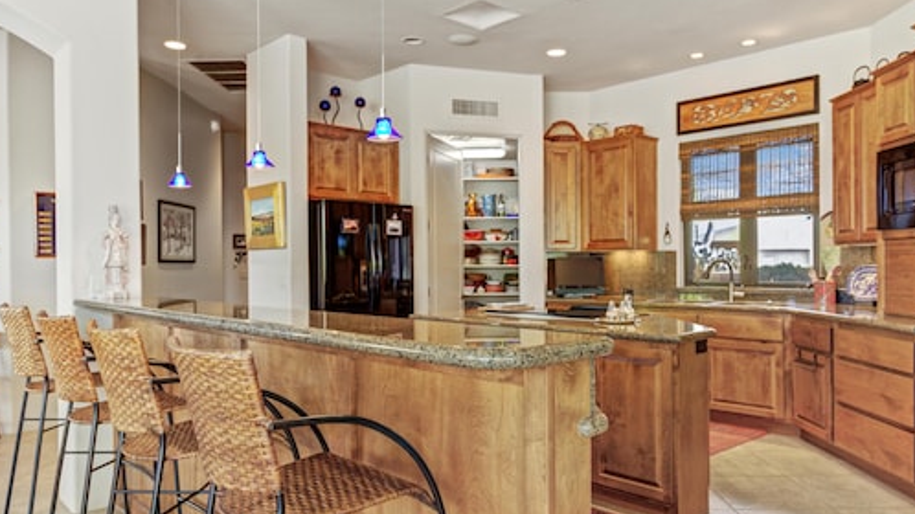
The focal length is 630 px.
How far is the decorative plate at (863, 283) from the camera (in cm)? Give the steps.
Endpoints: (861, 264), (861, 303)
Real size ≈ 28.1 cm
Size in the image = 303 − 264 = 39 px
Depth = focal length × real size ÷ size in the image = 630 × 28.1 ÷ 39 = 453.9 cm
